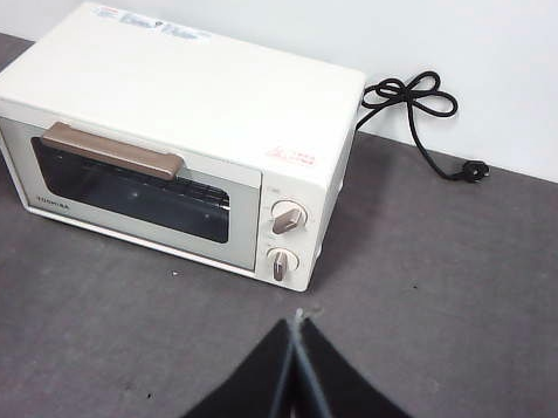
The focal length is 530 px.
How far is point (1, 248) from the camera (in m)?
0.64
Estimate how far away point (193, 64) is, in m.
0.60
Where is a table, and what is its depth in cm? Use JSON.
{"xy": [475, 289], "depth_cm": 69.3}
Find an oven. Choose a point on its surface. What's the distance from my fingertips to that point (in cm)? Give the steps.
Where the fingertips would meet: pixel (295, 332), depth ≈ 13.4 cm
Oven: pixel (194, 80), depth ≈ 57.8 cm
Ahead = object depth - fingertip depth = 57.8 - 13.4 = 44.4 cm
Right of the fingertips ≈ -11.0 cm
Down from the fingertips ≈ -19.0 cm
Straight-line distance = sqrt(ahead^2 + right^2 + down^2) = sqrt(44.4^2 + (-11.0)^2 + (-19.0)^2) = 49.5 cm
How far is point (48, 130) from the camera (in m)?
0.52
